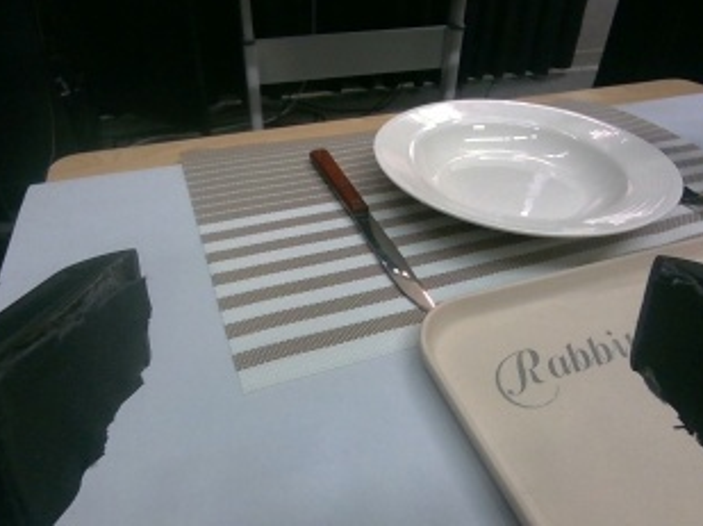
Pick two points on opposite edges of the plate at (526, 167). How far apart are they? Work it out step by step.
Physical size ~ 20.6 cm
Opposite edges: (374, 143), (679, 194)
Apparent size = sqrt((679 - 374)**2 + (194 - 143)**2) = 309 px
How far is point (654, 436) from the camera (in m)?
0.213
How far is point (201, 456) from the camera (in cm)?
20.8
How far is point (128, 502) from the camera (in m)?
0.192
